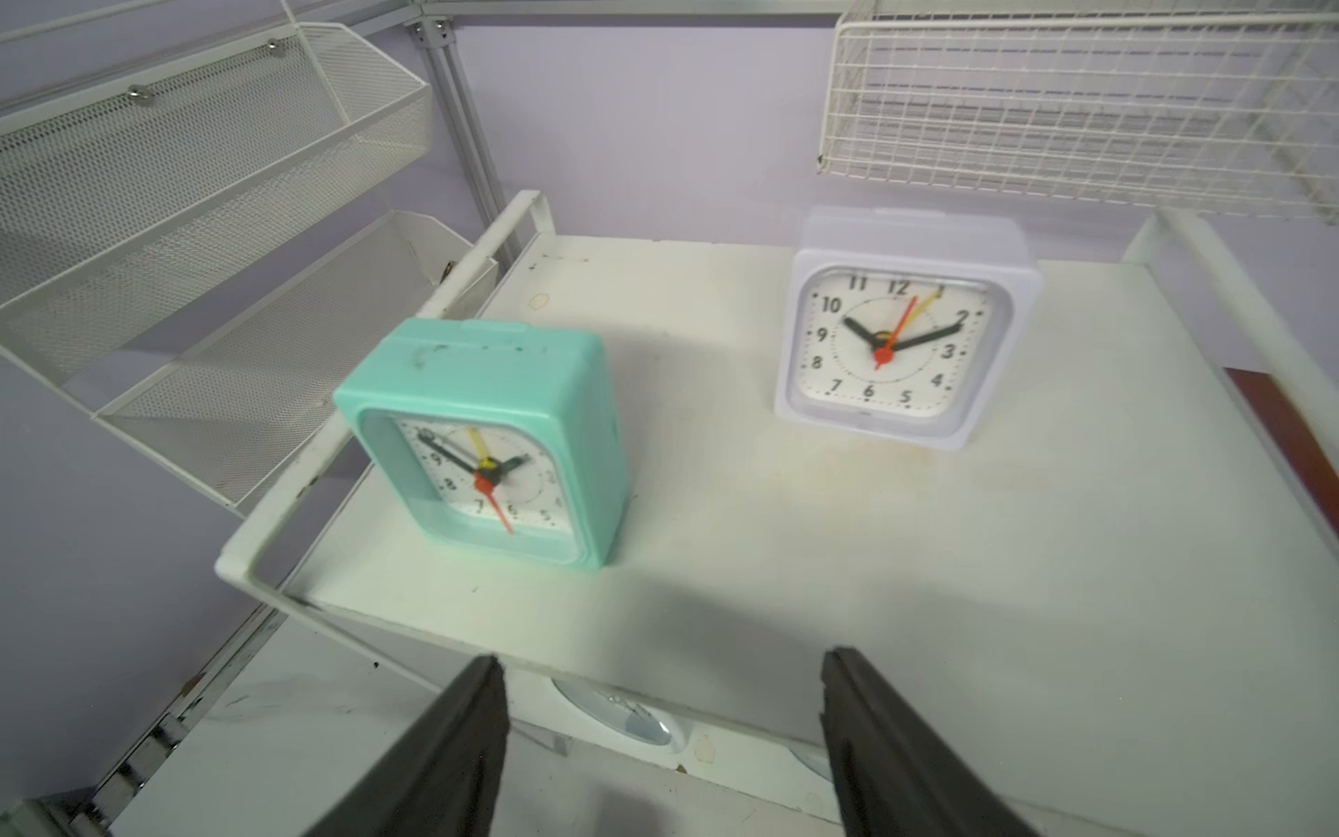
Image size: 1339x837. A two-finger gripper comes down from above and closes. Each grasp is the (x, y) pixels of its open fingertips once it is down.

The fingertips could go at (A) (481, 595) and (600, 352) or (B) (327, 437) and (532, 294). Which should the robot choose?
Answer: A

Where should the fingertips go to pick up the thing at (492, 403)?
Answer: [[441, 581], [662, 372]]

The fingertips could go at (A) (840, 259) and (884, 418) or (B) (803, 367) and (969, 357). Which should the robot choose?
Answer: A

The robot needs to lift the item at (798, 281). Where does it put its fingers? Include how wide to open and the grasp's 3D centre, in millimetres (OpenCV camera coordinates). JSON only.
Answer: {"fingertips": [[733, 365], [1047, 359]], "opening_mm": 89, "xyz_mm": [66, -13, 139]}

